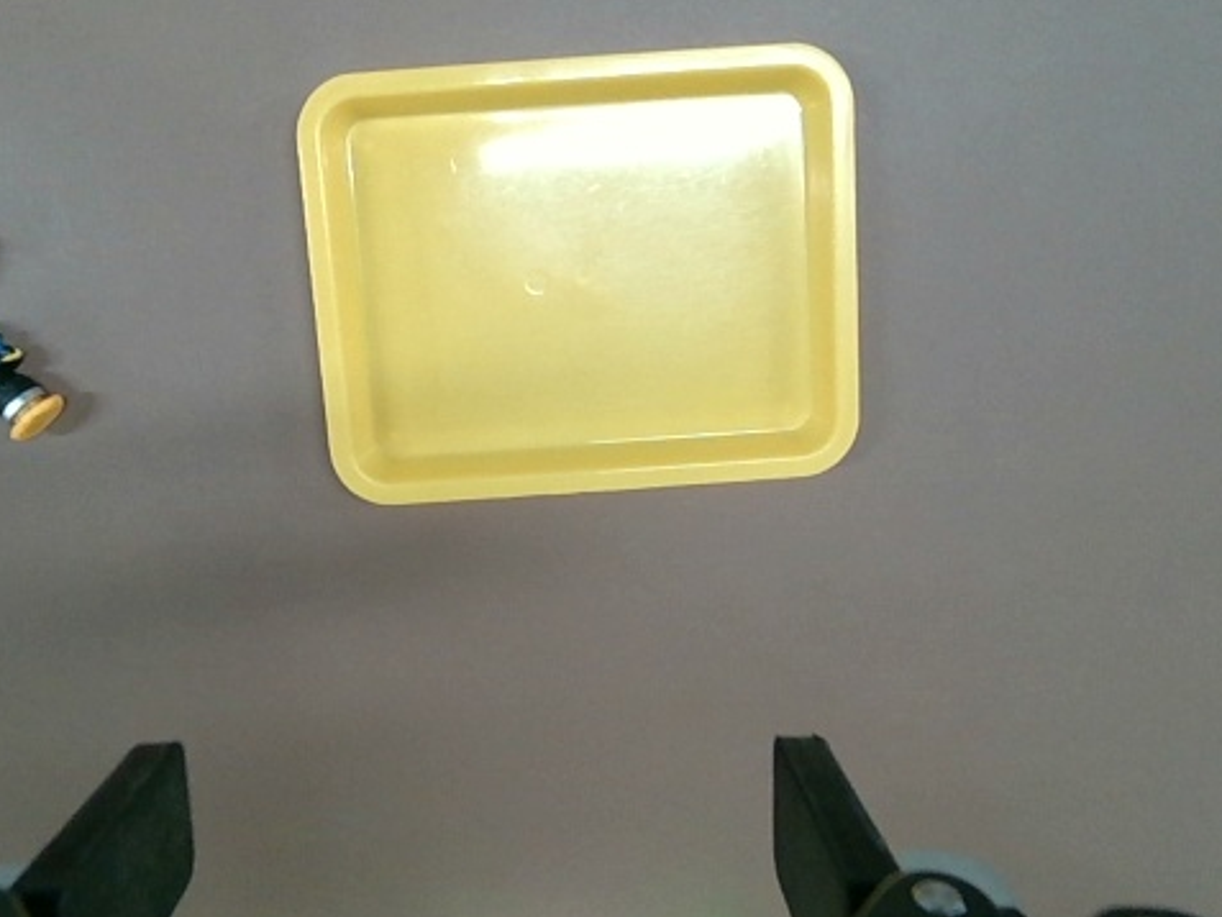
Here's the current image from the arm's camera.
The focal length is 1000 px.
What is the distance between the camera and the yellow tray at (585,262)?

Maybe 629 millimetres.

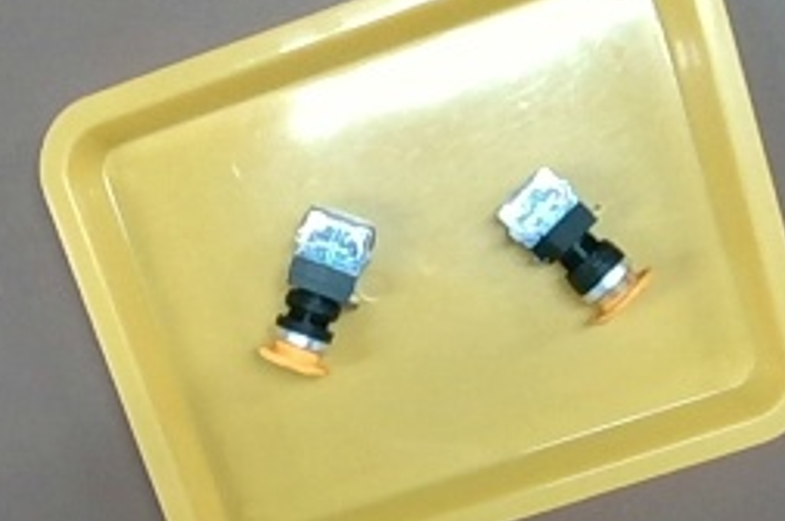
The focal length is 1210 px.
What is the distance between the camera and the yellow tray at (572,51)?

Maybe 585 millimetres.

